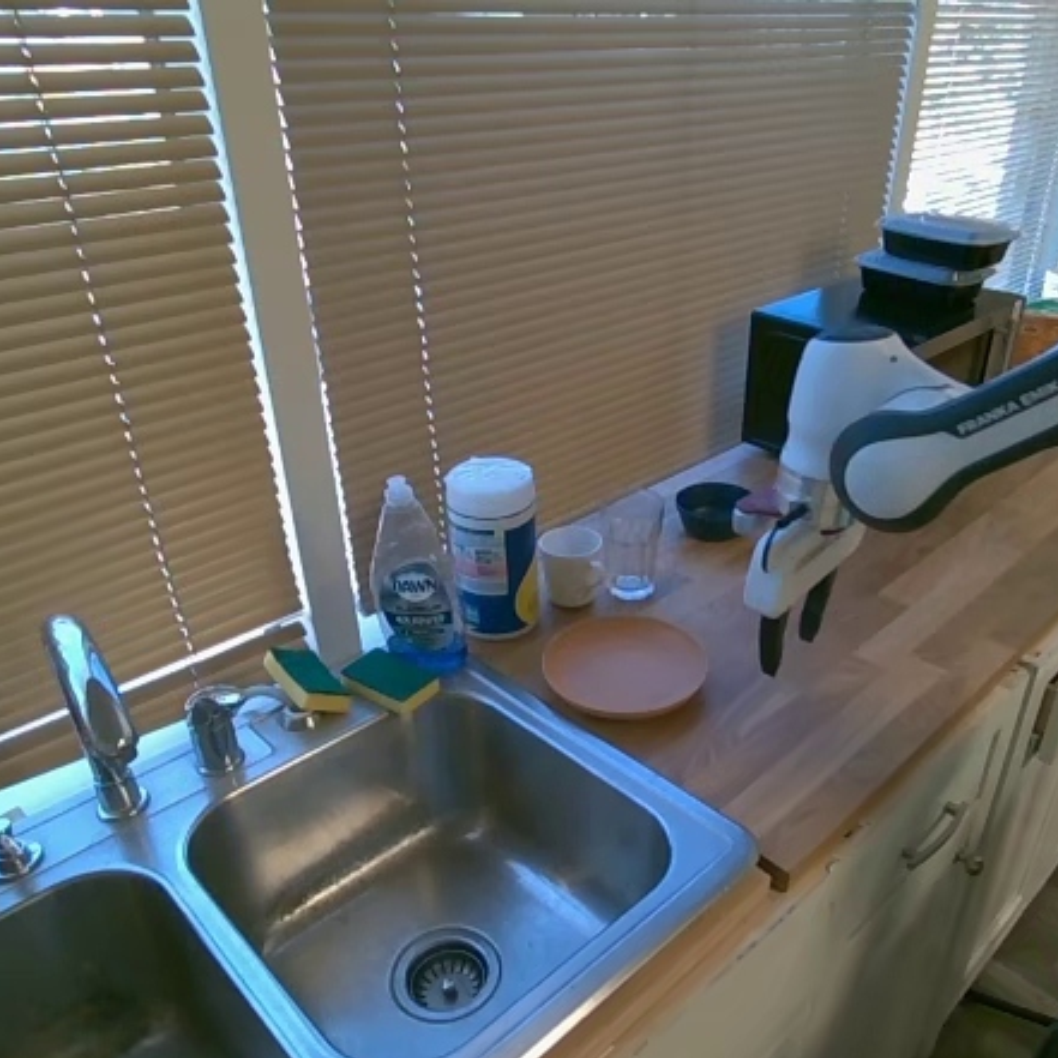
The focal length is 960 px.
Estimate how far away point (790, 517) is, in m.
0.887
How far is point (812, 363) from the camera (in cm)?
84.8
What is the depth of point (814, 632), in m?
1.047
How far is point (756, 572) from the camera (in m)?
0.895
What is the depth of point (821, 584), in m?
1.018
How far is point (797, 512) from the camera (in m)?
0.896
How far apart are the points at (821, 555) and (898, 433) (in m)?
0.225
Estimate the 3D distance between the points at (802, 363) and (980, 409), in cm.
19.3
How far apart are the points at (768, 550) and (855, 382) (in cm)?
16.4
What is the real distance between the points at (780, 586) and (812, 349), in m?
0.215
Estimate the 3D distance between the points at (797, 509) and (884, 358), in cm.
15.5
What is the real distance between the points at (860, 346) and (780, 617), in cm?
26.9
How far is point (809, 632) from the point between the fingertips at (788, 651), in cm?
4.1
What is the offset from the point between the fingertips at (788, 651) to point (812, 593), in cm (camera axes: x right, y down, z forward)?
2.6, -6.2, 0.1
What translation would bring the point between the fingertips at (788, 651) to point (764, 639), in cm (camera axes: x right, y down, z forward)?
-3.7, -1.6, -5.5
